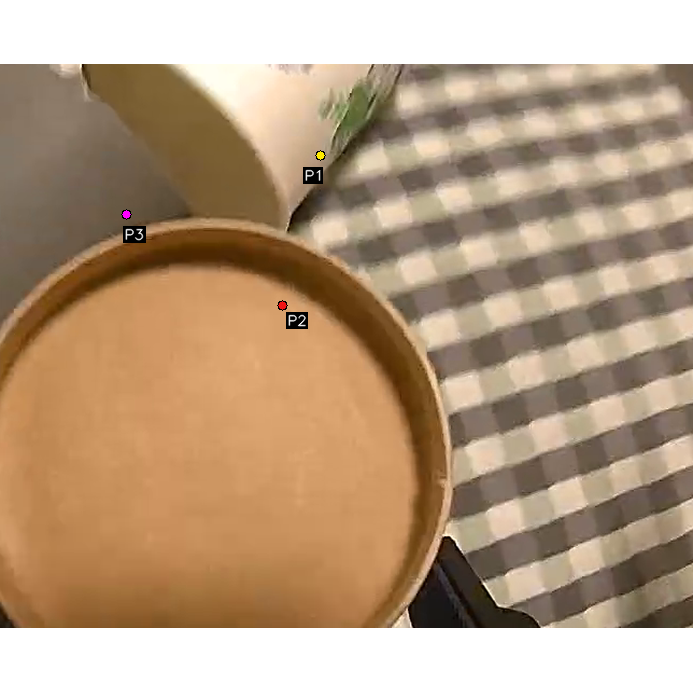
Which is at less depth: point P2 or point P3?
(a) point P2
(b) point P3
a
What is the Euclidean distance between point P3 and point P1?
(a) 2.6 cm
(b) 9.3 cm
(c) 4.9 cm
c
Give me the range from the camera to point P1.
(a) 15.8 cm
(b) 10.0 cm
a
